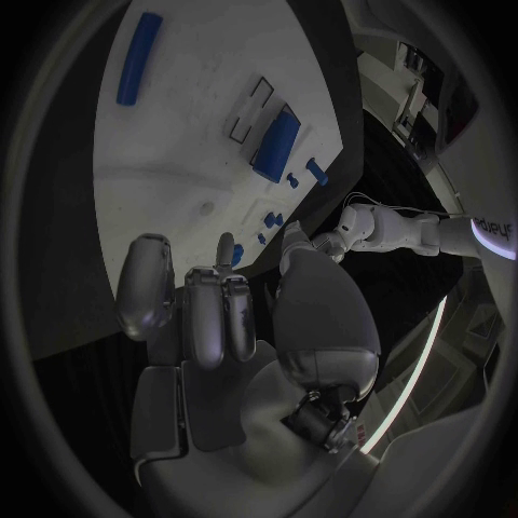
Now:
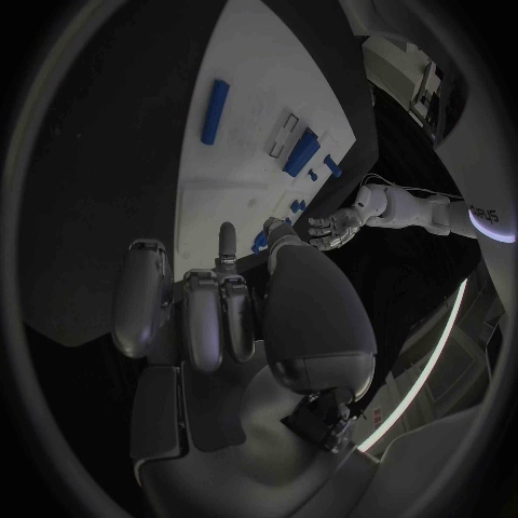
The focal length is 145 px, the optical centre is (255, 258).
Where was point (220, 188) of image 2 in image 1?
[157, 180]
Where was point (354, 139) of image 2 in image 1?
[341, 147]
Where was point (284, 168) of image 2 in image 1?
[253, 162]
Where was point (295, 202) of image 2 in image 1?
[269, 215]
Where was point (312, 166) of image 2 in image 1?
[292, 170]
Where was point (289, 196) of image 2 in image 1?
[262, 207]
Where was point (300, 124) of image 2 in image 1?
[276, 97]
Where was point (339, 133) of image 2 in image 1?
[326, 133]
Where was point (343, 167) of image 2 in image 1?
[327, 180]
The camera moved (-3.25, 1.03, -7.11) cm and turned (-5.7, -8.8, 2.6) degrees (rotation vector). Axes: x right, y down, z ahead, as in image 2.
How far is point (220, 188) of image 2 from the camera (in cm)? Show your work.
Same point in image 1: (157, 180)
Lens distortion: too large to triangulate
Depth by eye ≈ 19.6 cm
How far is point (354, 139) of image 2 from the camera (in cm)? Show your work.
Same point in image 1: (341, 147)
Lens distortion: too large to triangulate
Depth by eye ≈ 27.8 cm
